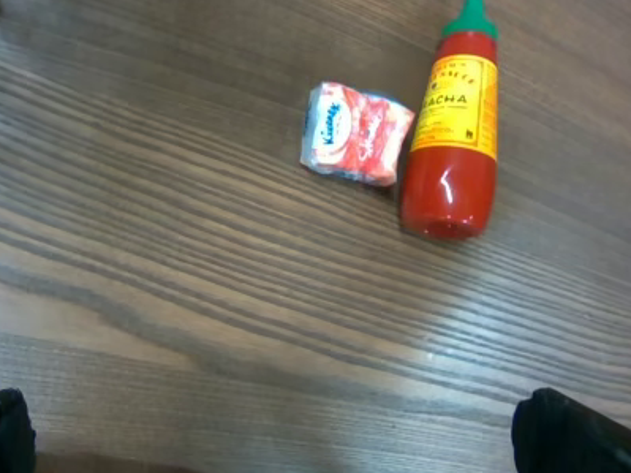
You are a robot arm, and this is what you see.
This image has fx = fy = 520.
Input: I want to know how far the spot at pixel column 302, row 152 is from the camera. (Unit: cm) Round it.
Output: approx. 35 centimeters
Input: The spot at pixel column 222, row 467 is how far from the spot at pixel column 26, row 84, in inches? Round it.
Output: approx. 11 inches
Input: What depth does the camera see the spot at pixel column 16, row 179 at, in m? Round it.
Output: approx. 0.29 meters
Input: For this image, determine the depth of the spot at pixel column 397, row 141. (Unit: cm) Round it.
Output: approx. 35 centimeters
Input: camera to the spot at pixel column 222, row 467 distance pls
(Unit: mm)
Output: approx. 334 millimeters
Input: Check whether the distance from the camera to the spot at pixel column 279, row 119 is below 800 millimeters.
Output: yes
